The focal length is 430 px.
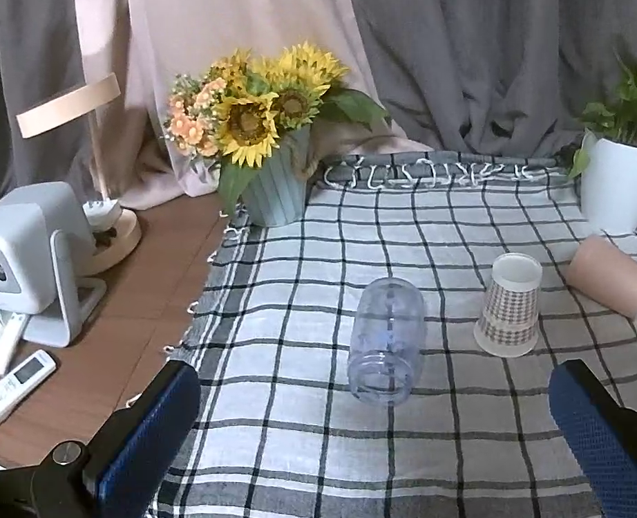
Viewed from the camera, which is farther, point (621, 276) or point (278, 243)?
point (278, 243)

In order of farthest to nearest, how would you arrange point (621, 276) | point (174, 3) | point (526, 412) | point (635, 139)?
1. point (174, 3)
2. point (635, 139)
3. point (621, 276)
4. point (526, 412)

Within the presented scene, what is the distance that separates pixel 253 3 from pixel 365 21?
194 mm

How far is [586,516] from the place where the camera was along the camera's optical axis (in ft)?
0.812

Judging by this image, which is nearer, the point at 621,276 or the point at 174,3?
the point at 621,276

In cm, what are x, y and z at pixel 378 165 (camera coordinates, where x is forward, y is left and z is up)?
(73.7, -10.6, 16.6)

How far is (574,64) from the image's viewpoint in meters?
0.590

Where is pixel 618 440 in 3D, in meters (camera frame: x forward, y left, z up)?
(0.066, -0.060, -0.039)

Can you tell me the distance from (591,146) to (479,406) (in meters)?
0.418

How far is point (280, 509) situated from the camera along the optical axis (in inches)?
12.14

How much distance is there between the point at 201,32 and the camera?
1.978 ft

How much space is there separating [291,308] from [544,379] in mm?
297

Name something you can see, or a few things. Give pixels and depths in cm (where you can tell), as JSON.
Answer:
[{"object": "sunflower vase", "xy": [269, 147]}, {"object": "white plant pot", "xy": [622, 182], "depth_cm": 49.3}, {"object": "patterned paper cup", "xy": [508, 304], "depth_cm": 37.7}, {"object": "pink cup", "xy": [611, 275], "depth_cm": 40.3}, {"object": "projector", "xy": [24, 258], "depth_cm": 41.7}, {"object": "checked cloth", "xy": [380, 465], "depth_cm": 33.2}]

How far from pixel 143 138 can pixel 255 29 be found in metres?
0.338

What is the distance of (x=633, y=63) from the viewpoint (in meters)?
0.487

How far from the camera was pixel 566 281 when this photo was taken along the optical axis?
0.480m

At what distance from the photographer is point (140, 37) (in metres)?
0.623

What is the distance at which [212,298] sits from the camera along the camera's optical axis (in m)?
0.545
